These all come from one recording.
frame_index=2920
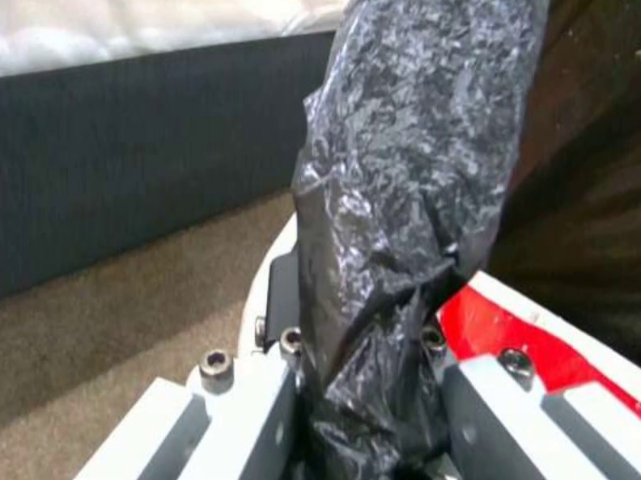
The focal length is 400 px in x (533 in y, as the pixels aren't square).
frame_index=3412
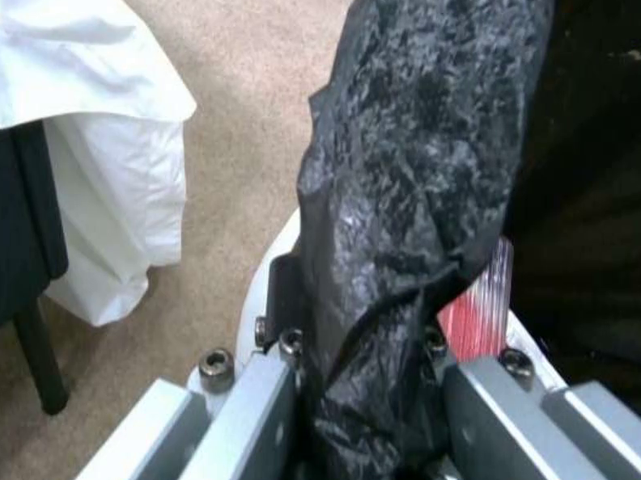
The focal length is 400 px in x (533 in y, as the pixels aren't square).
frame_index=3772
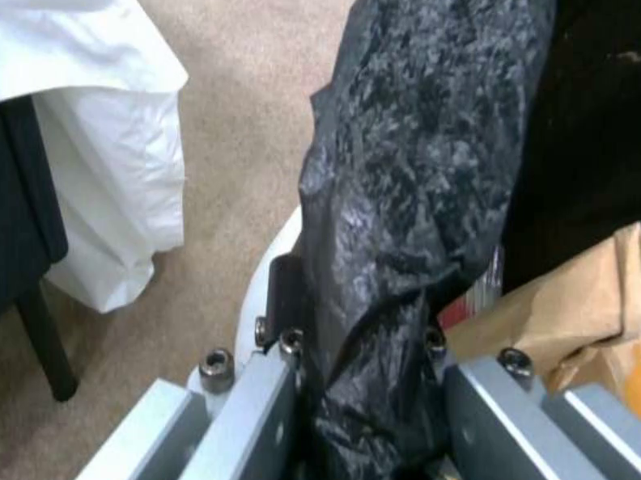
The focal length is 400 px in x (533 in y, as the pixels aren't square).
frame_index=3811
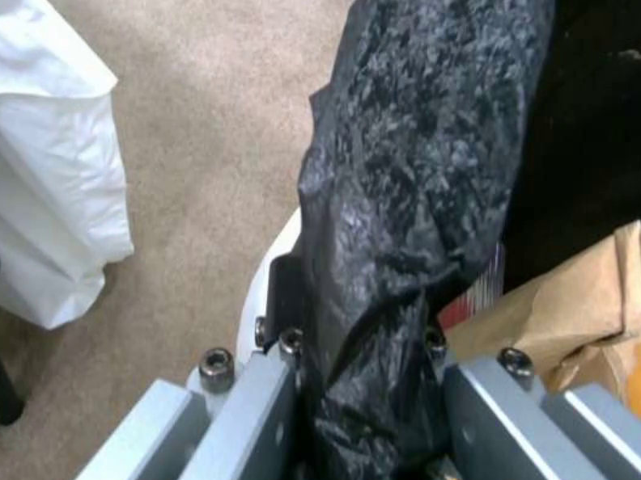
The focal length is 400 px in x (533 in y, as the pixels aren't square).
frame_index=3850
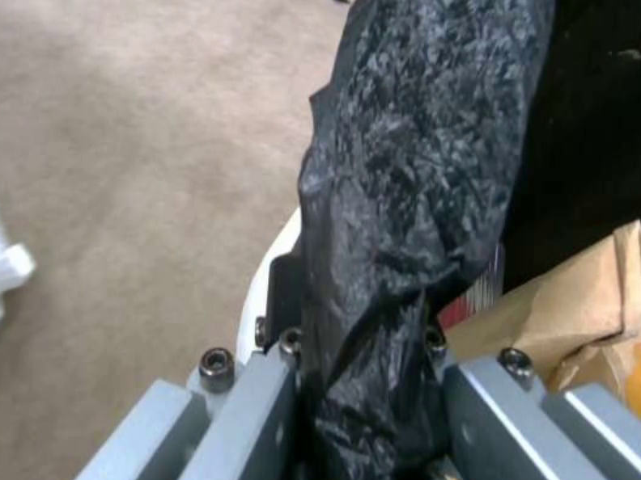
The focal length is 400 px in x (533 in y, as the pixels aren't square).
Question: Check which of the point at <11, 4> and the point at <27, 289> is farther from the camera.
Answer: The point at <11, 4>.

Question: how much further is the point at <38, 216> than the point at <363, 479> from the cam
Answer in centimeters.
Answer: 45.2 cm.

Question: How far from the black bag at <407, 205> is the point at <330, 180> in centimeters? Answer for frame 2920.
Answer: 1.6 cm.

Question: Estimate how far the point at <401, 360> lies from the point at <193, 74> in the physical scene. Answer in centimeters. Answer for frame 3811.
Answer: 85.2 cm.

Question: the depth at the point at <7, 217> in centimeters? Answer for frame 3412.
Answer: 25.3 cm.

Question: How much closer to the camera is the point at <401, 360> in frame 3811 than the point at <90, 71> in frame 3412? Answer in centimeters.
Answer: 13.3 cm.

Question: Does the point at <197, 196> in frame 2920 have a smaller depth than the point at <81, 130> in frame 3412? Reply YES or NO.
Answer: NO.

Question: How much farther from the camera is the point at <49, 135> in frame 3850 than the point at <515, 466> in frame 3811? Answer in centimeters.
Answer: 54.9 cm.

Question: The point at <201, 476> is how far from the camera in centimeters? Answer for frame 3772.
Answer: 6.6 cm.

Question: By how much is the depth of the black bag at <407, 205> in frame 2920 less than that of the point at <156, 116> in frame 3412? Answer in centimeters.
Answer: 18.1 cm.

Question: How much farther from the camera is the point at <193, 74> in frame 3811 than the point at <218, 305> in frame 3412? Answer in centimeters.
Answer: 26.6 cm.

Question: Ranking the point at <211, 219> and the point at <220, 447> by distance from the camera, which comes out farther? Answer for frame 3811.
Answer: The point at <211, 219>.

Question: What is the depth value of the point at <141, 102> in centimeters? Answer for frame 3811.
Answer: 74.5 cm.

